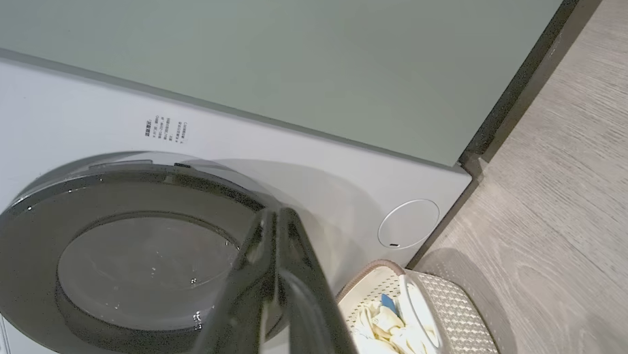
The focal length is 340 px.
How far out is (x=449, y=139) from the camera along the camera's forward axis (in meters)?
0.507

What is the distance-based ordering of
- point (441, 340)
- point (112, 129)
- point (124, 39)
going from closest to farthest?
point (124, 39), point (112, 129), point (441, 340)

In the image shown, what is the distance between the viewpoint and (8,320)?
45.3cm

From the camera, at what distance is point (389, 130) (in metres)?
0.469

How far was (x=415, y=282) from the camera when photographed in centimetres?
49.3

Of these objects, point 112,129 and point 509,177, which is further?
point 509,177

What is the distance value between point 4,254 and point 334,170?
1.490 feet

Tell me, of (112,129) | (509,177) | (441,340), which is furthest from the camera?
(509,177)

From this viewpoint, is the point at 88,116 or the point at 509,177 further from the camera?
the point at 509,177

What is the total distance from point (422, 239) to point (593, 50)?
37.0cm

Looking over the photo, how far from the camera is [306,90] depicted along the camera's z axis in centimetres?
40.4

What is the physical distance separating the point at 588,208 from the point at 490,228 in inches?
5.42

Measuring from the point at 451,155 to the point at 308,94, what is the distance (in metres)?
0.253

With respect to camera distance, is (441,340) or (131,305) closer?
(441,340)

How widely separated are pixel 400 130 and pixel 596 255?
0.273 metres

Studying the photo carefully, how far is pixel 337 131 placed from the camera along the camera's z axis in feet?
1.465

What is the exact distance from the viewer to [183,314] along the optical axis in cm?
60.6

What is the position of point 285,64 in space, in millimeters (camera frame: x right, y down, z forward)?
(-33, -128, 380)

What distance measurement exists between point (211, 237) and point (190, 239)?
0.033m

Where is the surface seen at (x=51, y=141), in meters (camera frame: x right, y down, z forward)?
(-0.302, -0.041, 0.351)

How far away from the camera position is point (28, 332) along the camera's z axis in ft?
1.574

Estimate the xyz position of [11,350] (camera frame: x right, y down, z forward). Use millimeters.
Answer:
(-535, 310, 523)

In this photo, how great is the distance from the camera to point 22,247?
39.4cm
